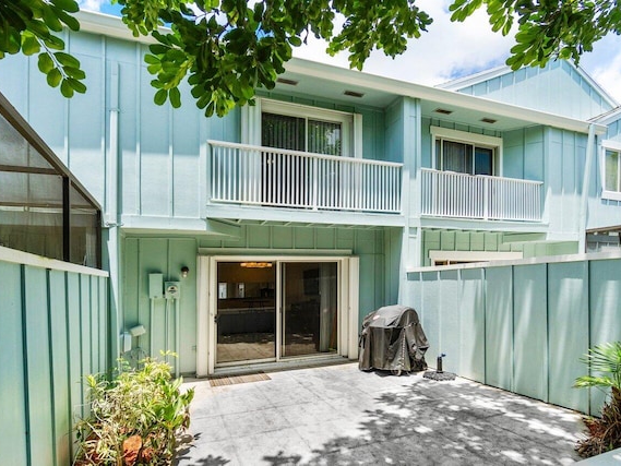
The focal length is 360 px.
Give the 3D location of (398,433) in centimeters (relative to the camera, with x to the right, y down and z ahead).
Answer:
(103, 235, 421)

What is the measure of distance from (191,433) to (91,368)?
1.42 metres

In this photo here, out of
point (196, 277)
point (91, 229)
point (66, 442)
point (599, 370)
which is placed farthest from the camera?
point (196, 277)

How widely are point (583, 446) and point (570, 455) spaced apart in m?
0.16

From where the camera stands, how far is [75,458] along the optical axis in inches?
119

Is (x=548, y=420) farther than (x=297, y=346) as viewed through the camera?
No

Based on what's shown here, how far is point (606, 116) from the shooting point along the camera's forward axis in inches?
382

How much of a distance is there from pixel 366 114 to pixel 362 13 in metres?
5.58

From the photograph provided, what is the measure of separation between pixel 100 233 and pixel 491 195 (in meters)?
7.96

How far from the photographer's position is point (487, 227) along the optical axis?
27.0 ft

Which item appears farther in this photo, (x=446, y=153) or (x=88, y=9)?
(x=446, y=153)

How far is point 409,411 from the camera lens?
15.9ft

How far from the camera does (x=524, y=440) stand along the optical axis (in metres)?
3.92

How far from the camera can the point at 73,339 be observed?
3183 millimetres

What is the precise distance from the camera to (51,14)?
1.67m

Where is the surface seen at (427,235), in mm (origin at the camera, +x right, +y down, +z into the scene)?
(2801, 51, 8610)

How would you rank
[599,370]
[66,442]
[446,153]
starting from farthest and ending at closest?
[446,153], [599,370], [66,442]

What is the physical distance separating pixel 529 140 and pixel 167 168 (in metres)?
8.64

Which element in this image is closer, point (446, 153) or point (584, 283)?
point (584, 283)

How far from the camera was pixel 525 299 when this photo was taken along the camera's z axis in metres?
5.23

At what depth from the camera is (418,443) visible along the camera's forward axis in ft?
13.0

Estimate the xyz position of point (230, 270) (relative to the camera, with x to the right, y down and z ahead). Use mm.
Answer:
(-1593, 743, 7280)

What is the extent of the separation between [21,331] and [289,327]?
5866 millimetres
